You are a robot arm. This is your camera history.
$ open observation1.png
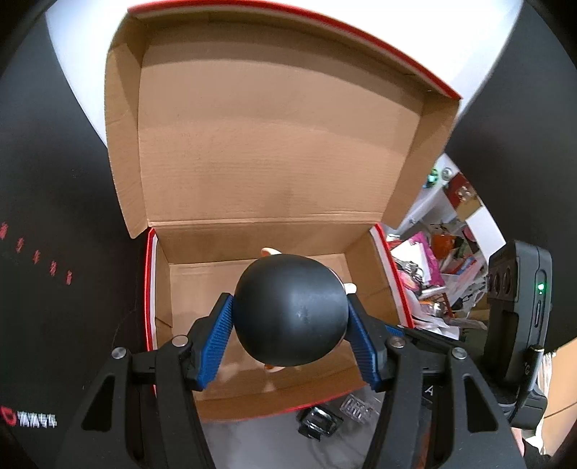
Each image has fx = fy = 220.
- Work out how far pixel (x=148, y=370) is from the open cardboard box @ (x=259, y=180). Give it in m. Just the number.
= 0.195
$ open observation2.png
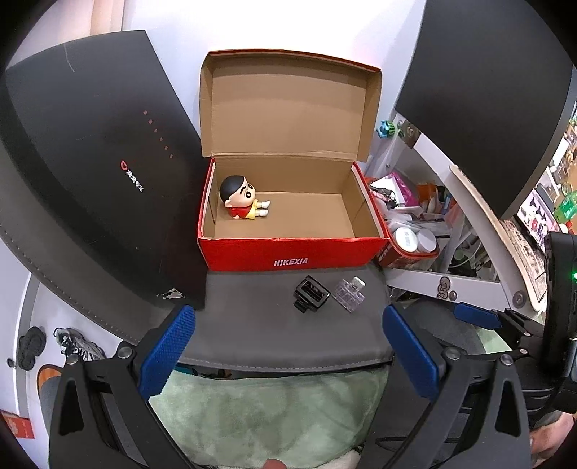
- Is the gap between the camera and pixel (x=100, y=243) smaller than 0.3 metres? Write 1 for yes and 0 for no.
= 1
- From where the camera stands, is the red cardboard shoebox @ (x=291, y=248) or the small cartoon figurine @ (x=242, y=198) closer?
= red cardboard shoebox
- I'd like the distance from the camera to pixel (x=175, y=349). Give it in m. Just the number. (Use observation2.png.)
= 0.084
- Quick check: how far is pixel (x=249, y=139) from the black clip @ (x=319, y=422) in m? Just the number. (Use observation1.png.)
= 0.349
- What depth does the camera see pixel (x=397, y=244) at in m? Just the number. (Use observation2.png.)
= 0.363
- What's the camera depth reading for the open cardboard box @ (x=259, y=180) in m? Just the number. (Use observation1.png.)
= 0.219
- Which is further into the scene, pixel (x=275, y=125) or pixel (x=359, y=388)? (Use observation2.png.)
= pixel (x=275, y=125)
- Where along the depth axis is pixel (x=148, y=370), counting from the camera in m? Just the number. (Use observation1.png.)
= 0.060
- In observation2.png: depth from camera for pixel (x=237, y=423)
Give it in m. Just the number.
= 0.210
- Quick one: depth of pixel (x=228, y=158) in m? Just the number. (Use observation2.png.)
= 0.421
